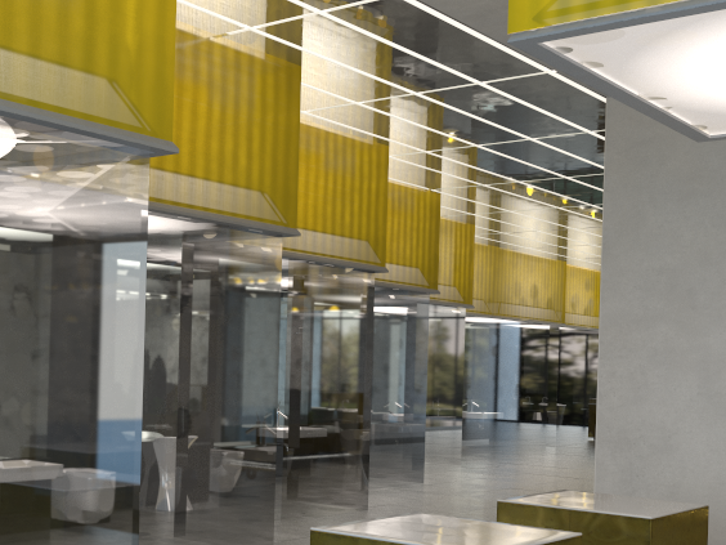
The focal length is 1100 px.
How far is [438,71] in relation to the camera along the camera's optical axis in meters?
14.2

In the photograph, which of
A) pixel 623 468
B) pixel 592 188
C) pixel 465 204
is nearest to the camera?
pixel 623 468

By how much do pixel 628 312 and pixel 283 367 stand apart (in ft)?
35.2

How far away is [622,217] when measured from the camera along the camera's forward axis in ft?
43.5

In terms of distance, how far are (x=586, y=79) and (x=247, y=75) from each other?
5967 millimetres

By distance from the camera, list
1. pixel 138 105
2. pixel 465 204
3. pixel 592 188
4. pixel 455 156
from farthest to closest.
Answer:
pixel 465 204
pixel 592 188
pixel 455 156
pixel 138 105

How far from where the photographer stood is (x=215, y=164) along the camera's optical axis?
40.2 feet

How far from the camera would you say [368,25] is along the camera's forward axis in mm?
12237

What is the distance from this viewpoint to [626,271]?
13161mm

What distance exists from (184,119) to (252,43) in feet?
4.70

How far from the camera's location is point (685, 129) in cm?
915

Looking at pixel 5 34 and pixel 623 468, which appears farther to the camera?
pixel 623 468

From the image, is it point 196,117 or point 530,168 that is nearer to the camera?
point 196,117

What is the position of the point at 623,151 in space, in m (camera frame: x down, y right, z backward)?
(-1.28, 2.72, -13.31)

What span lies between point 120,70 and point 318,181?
360 inches

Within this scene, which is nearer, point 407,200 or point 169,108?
point 169,108

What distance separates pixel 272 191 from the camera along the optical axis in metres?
13.2

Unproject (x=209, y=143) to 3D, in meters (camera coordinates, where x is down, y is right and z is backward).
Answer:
(-1.42, -1.66, -12.17)

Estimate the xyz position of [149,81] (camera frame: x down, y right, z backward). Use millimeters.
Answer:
(-1412, -1543, -8110)

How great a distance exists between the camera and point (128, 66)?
7909mm

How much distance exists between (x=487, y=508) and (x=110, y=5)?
13611mm

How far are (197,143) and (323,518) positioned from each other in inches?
280

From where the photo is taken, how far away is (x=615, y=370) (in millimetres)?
13110
